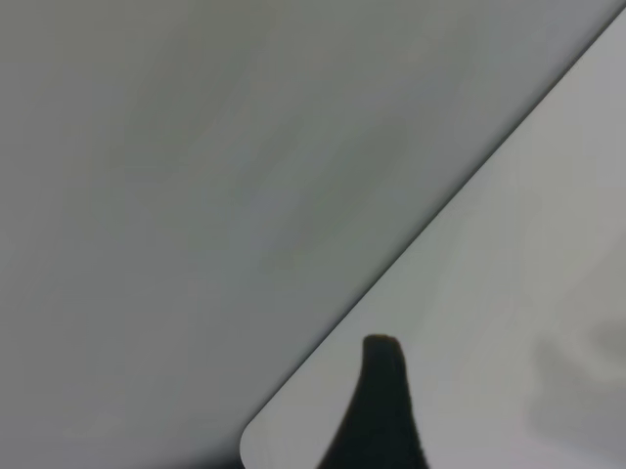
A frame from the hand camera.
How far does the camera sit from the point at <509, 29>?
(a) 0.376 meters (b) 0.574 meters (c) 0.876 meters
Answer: a
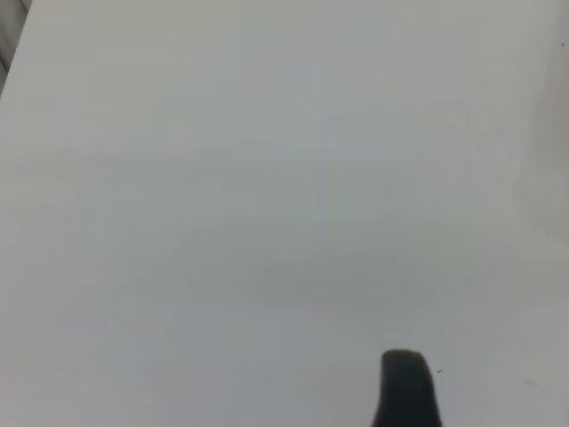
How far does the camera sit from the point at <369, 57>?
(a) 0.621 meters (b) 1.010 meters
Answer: a
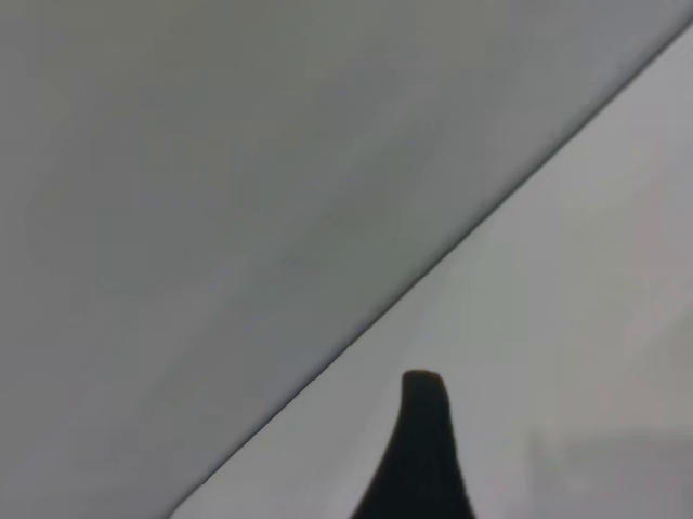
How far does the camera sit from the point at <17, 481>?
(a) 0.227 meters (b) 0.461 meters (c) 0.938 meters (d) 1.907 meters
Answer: b
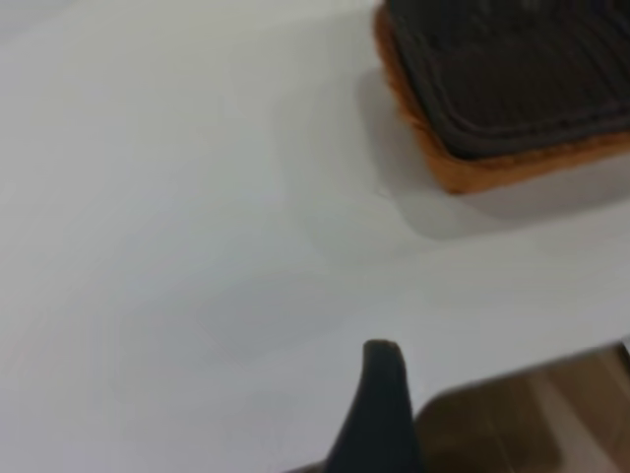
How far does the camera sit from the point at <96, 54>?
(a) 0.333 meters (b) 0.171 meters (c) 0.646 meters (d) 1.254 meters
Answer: c
